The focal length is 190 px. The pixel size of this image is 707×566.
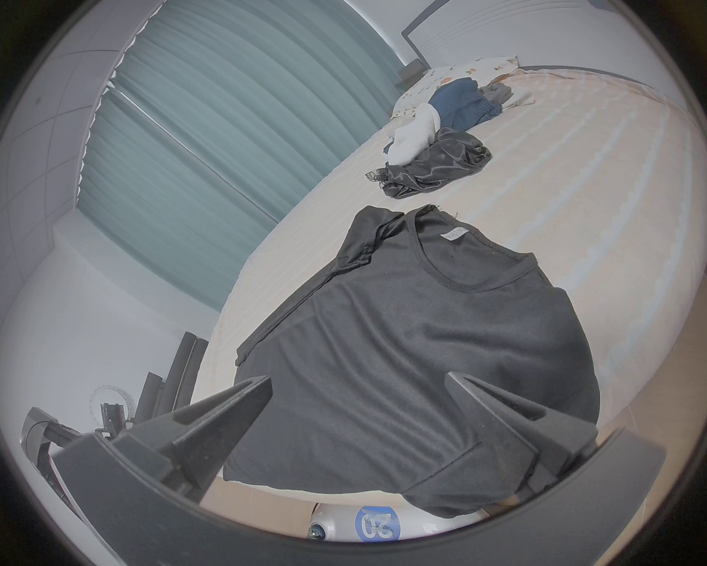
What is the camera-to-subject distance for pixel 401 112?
86.8 cm

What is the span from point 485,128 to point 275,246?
3.283 feet

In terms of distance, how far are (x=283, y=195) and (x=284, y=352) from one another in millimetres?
1556

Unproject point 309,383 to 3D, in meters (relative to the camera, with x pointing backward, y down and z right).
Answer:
(-0.257, 0.147, -0.064)

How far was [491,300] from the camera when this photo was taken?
6.32 inches

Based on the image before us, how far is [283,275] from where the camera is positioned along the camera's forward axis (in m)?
0.605

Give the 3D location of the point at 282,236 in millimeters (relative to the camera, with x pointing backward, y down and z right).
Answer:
(-990, -256, -382)

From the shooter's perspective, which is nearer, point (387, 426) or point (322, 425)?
point (387, 426)

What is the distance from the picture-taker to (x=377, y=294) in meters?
0.272

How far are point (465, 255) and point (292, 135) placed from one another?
1616 mm

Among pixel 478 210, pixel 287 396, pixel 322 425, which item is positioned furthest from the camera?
pixel 287 396

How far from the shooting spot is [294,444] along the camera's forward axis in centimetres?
20.6

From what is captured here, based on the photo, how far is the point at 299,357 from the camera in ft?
1.003

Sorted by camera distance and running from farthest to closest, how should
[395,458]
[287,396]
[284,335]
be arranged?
[284,335]
[287,396]
[395,458]

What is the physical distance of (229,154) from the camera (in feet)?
3.934

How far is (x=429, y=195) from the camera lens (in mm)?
323

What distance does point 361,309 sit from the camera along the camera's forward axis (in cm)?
27.6

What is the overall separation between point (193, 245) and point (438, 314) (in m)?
2.340

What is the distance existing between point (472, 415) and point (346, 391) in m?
0.174

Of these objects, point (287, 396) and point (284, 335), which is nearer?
point (287, 396)

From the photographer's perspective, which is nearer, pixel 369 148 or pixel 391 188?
pixel 391 188

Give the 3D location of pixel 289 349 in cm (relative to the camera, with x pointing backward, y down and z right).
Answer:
(-33.7, 12.4, -11.9)

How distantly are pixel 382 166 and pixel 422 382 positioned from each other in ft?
2.089
